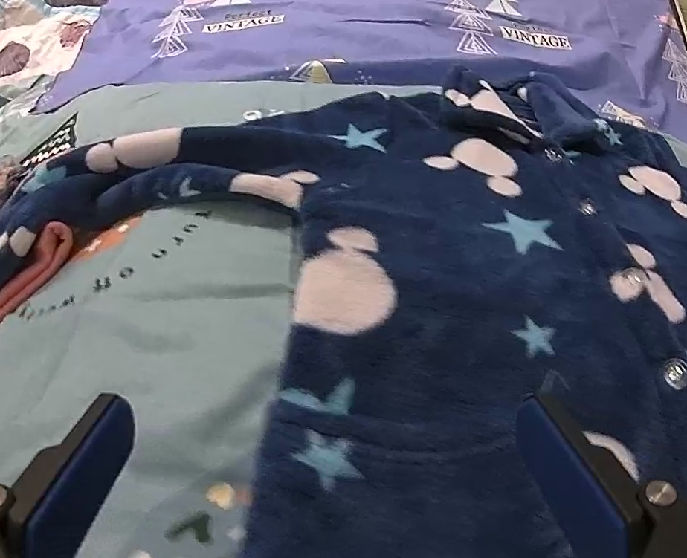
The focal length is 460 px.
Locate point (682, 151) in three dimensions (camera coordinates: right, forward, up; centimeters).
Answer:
(50.7, 52.5, 18.5)

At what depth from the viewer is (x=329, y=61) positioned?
2.205 ft

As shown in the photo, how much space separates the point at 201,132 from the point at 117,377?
207 millimetres

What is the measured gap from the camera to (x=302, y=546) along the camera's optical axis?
0.14 metres

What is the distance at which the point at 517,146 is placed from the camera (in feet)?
1.29

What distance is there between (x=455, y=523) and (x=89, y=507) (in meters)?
0.13

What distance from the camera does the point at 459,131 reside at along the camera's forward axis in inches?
15.92

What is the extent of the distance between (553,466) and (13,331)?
0.33 metres

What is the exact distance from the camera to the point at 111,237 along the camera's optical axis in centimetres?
31.4

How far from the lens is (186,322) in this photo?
0.803 ft

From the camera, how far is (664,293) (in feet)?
0.82

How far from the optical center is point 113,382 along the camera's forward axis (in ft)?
0.70

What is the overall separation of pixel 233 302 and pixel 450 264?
4.99 inches

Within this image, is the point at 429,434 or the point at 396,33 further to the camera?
the point at 396,33

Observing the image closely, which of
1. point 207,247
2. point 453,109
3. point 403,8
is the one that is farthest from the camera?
point 403,8

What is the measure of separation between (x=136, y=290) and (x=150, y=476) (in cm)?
12.6

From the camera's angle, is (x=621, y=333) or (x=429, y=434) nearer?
(x=429, y=434)

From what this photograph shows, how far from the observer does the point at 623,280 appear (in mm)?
256

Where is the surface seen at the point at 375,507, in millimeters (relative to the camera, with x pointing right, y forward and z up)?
(12, 154, -84)

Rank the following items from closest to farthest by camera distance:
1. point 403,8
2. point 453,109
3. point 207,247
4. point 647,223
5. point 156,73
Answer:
point 207,247, point 647,223, point 453,109, point 156,73, point 403,8

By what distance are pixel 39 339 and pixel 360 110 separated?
33.2 cm

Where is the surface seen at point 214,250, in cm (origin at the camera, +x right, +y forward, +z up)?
(-8.4, 29.0, 1.9)

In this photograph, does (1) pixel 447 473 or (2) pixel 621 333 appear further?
(2) pixel 621 333
